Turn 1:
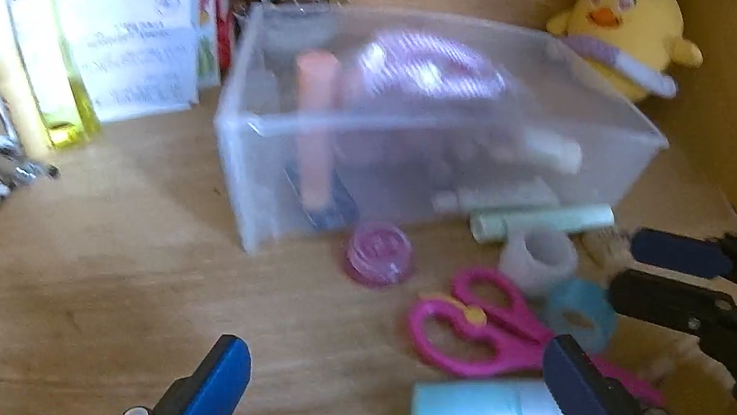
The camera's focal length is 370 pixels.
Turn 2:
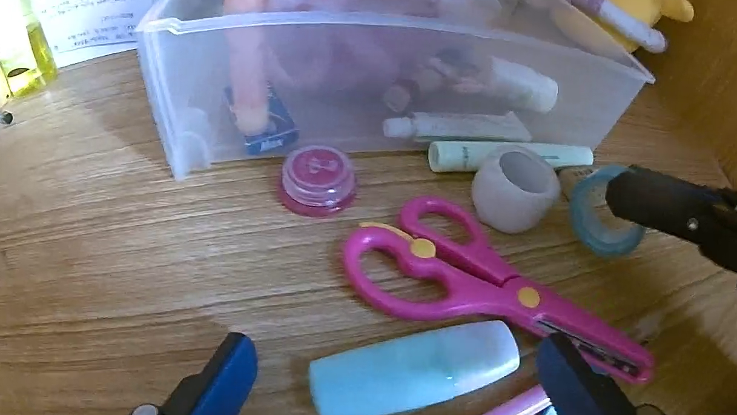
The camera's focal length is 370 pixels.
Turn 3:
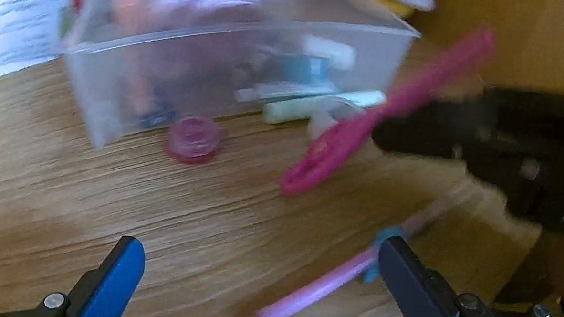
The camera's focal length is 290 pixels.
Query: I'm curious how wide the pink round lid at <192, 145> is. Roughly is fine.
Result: 34 millimeters.
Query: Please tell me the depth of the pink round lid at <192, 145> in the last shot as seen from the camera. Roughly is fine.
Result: 176 millimeters.
